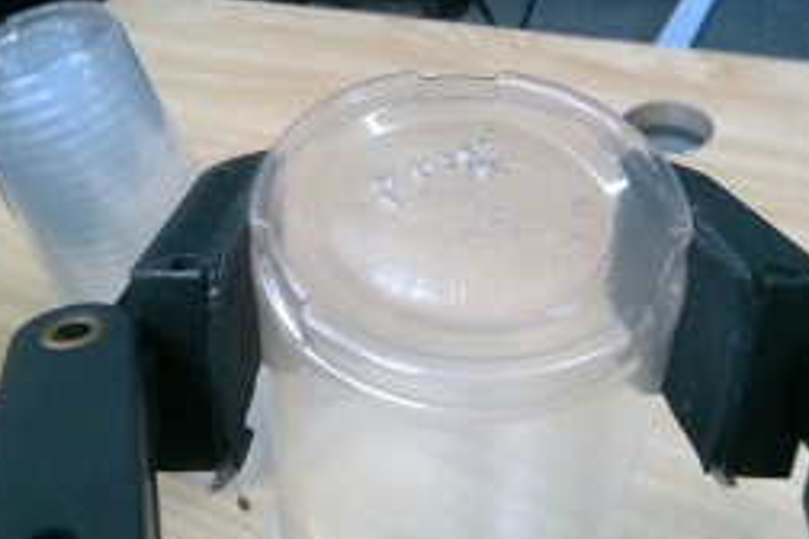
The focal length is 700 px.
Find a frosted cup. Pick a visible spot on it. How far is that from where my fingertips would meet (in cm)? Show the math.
Where the fingertips would meet: at (432, 215), depth ≈ 11.2 cm
Frosted cup: at (470, 216), depth ≈ 8.4 cm
Forward = object depth - fingertip depth = 8.4 - 11.2 = -2.8 cm
Right of the fingertips ≈ 0.2 cm
Down from the fingertips ≈ -0.2 cm
Straight-line distance = sqrt(forward^2 + right^2 + down^2) = sqrt((-2.8)^2 + 0.2^2 + (-0.2)^2) = 2.8 cm
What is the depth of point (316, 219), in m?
0.08
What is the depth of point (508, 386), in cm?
7.0
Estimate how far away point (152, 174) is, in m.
0.20
